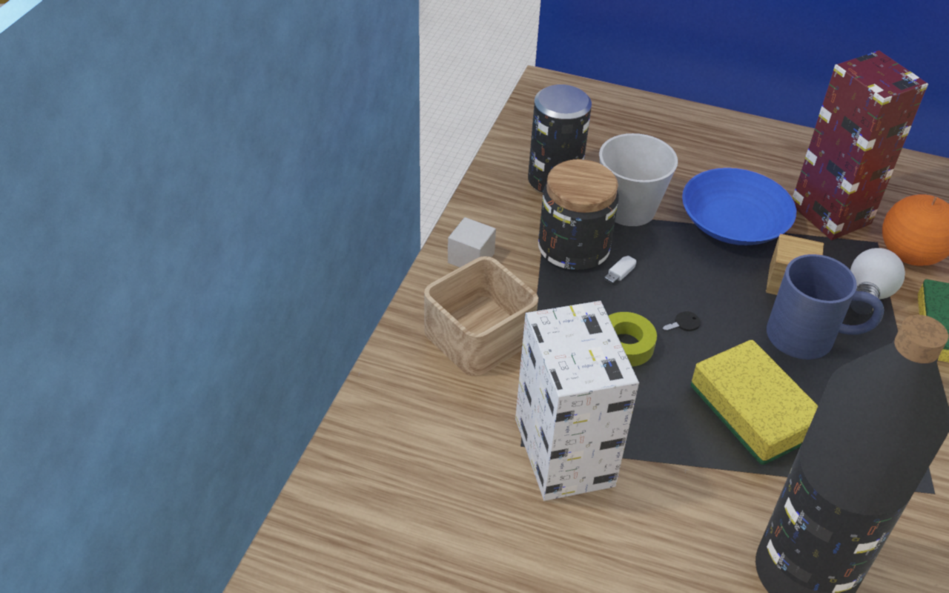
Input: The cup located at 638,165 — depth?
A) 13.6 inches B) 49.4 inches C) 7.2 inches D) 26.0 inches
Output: B) 49.4 inches
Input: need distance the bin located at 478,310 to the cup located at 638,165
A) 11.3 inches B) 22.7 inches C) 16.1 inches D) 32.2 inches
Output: A) 11.3 inches
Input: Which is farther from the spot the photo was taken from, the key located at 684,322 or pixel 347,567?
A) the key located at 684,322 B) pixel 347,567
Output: A) the key located at 684,322
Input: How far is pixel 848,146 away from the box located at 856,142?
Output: 0.5 inches
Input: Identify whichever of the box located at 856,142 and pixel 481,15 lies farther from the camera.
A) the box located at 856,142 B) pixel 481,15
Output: B) pixel 481,15
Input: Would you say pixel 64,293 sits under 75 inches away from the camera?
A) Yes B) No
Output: A) Yes
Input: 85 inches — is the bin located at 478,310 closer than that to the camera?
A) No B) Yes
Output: B) Yes
